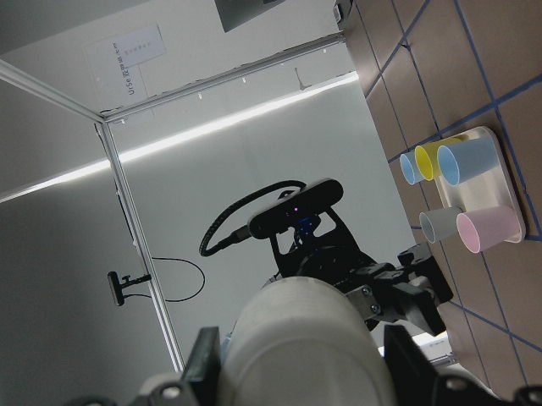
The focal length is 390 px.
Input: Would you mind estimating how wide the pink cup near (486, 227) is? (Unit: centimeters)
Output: About 6.6 cm across.
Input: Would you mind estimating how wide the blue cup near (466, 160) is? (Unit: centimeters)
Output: About 6.6 cm across.
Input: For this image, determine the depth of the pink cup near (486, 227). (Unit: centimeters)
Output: 68.5 cm from the camera.
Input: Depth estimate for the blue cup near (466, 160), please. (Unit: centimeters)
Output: Approximately 67.4 cm.
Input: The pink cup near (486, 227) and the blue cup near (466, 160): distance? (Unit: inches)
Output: Around 4.9 in, point to point.
